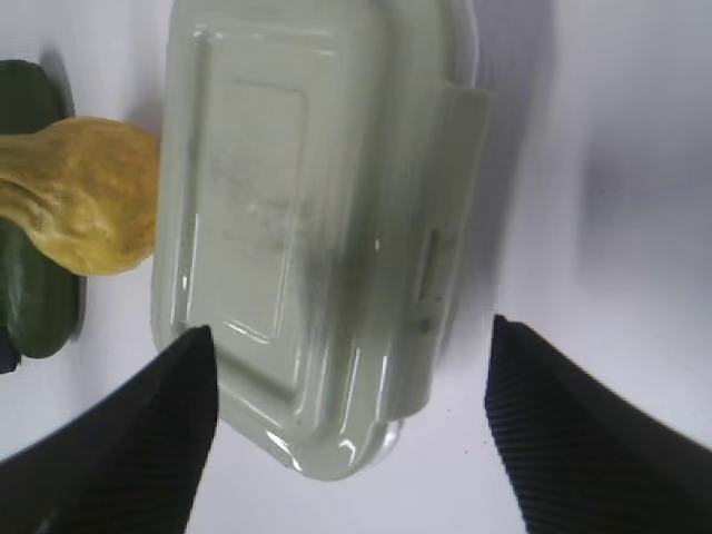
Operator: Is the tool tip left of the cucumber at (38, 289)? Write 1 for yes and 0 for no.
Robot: 0
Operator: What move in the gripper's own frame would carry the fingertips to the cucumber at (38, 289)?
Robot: 7.0 inches left, then 3.2 inches down, then 7.2 inches forward
